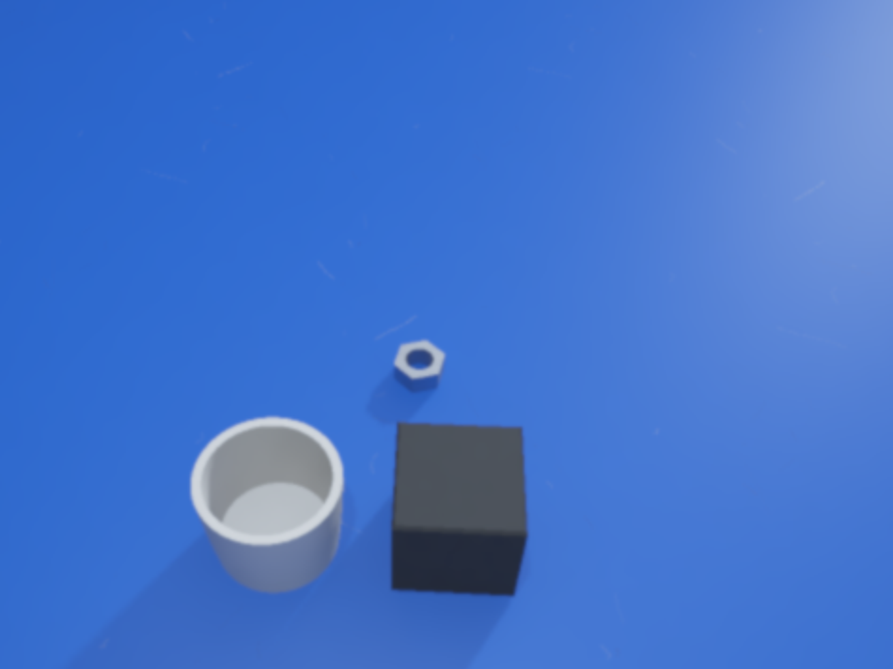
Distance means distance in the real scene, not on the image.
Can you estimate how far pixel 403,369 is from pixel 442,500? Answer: around 0.079 m
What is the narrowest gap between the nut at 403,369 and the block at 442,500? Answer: around 0.041 m
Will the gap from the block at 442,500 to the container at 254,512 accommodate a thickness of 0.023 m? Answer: no
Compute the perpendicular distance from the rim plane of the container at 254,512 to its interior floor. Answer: around 0.029 m
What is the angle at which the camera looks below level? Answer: around 47 deg
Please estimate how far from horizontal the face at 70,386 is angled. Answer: around 0 deg
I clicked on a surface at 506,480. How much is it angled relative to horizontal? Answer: around 0 deg
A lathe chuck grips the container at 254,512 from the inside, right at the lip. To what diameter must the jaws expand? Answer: around 0.039 m
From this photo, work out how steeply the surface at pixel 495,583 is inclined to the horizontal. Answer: around 90 deg
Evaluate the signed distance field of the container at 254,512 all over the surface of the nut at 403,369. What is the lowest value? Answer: around 0.053 m
